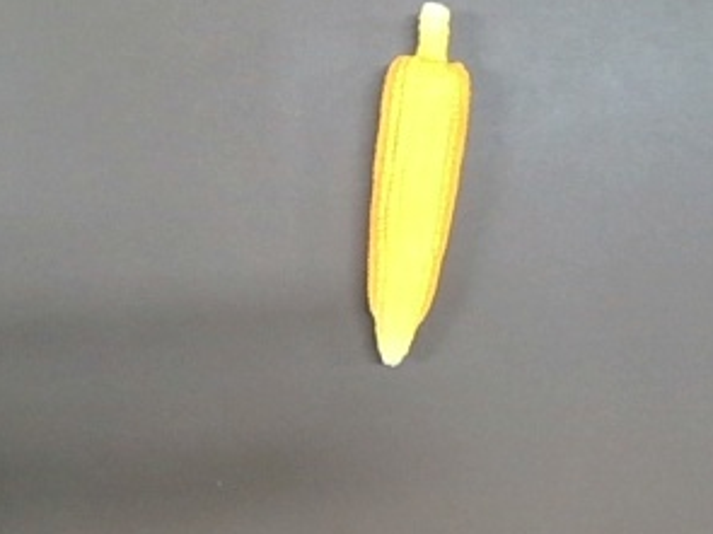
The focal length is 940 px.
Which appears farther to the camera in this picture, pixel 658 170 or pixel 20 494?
pixel 20 494

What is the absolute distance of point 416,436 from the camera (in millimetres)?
601

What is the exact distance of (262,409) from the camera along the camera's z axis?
60.6 cm

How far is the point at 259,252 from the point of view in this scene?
59.5 cm

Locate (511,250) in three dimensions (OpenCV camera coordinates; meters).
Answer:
(0.097, -0.010, 0.585)

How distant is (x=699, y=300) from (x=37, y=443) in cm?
43.8

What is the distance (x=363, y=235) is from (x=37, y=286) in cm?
20.9

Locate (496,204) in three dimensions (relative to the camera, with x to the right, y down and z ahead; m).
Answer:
(0.087, -0.038, 0.583)

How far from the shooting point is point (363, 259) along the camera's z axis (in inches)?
23.29

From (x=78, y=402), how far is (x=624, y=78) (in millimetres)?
399

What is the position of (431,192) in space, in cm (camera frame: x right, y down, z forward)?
(4.4, -4.2, 54.8)

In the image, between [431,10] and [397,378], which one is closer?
[431,10]

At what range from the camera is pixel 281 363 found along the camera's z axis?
1.974 ft

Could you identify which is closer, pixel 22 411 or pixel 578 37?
pixel 578 37

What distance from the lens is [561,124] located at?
0.575 metres

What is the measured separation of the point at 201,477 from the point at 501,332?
218 mm

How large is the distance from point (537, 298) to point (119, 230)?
265 mm

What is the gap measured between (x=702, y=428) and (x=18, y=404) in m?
0.445

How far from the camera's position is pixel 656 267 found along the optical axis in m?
0.579

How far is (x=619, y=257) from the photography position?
58.1 cm

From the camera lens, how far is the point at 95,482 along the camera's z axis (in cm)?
61.8
